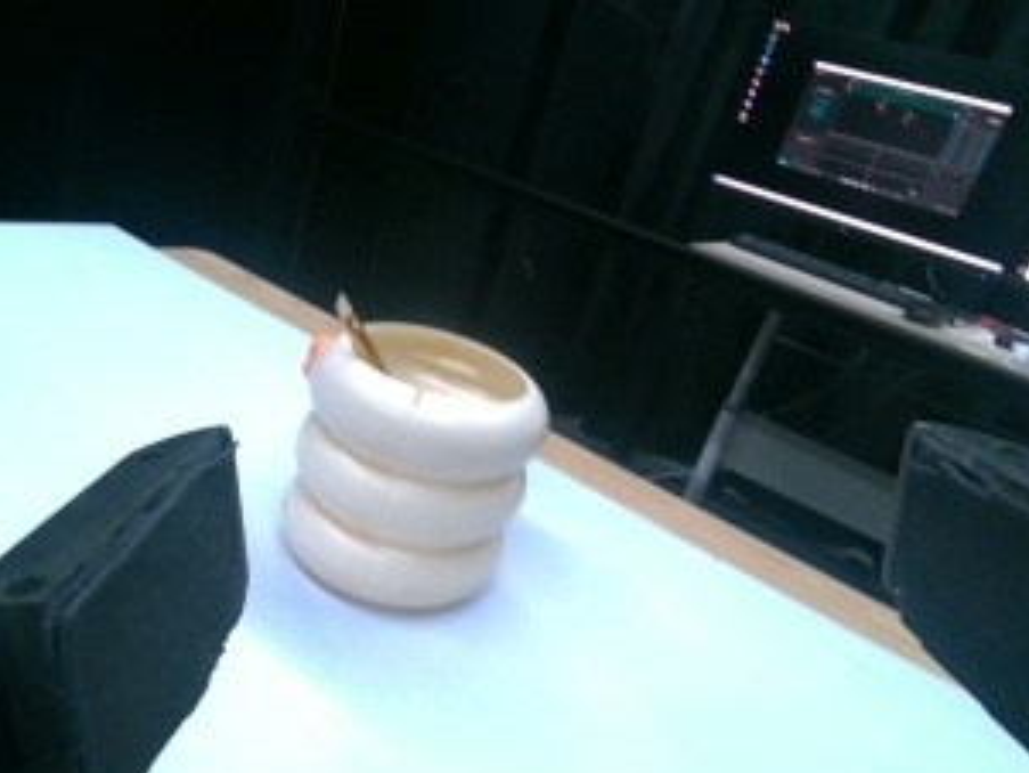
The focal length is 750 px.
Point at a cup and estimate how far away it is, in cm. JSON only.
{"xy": [411, 466], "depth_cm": 28.5}
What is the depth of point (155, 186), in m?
1.490
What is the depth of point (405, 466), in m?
0.286
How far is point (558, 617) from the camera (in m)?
0.349
